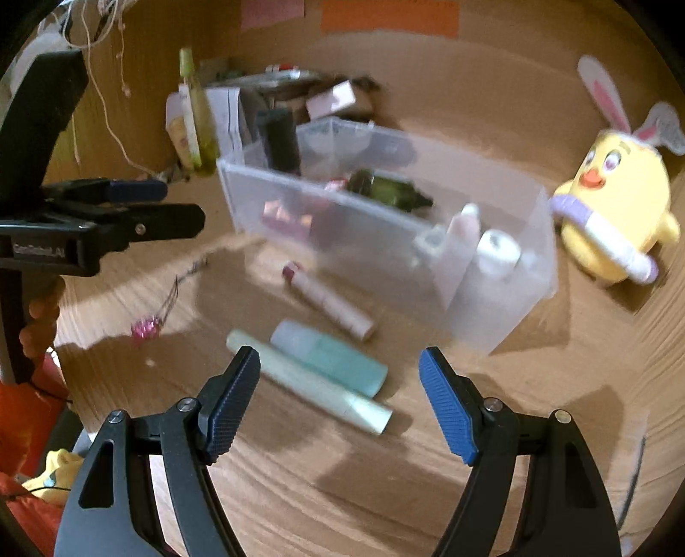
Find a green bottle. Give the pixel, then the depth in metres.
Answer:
(388, 193), 0.218 metres

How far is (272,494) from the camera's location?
0.101 meters

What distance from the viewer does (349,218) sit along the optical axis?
15.2cm

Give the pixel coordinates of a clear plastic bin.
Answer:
(505, 300)

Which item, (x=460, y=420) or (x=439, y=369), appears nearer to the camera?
(x=460, y=420)

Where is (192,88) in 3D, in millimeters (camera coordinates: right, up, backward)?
(-204, 276, -251)

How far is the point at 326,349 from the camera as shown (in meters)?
0.148

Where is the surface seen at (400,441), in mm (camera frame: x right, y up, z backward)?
(34, -85, -122)

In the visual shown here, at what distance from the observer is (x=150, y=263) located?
0.730 feet

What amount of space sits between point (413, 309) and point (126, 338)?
227mm

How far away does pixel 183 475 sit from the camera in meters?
0.042

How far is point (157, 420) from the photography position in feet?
0.209

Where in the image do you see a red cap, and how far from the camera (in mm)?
(290, 271), 190 mm

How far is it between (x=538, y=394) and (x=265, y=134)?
0.250 metres

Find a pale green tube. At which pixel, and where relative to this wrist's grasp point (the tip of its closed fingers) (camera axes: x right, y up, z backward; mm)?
(308, 384), offset (-17, -17, -4)

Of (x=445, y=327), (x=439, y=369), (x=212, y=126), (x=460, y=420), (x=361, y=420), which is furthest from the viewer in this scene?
(x=212, y=126)

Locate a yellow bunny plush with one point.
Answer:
[615,210]

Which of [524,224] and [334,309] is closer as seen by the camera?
[334,309]

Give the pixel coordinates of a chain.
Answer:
(146,330)

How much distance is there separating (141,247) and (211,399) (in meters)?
0.264

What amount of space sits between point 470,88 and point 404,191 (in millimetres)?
211

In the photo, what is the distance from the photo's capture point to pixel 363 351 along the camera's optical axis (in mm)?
161

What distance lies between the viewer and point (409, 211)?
244 millimetres
